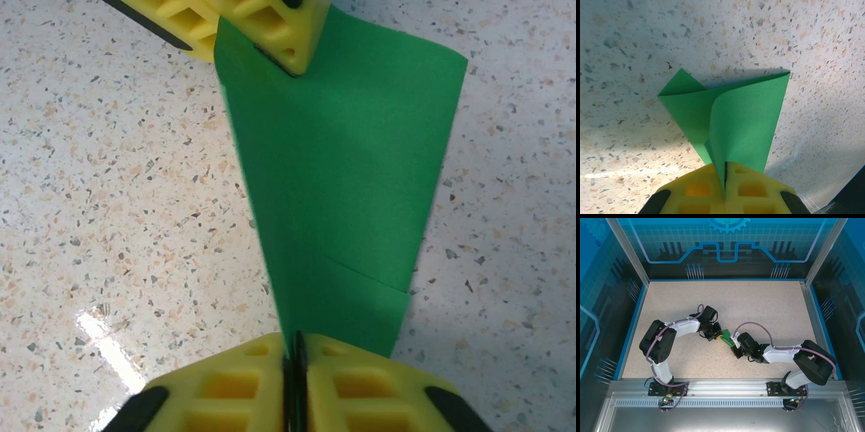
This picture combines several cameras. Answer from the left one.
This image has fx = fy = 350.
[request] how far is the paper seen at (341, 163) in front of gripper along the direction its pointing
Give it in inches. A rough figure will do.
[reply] 2in
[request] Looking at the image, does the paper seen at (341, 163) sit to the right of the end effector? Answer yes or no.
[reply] yes
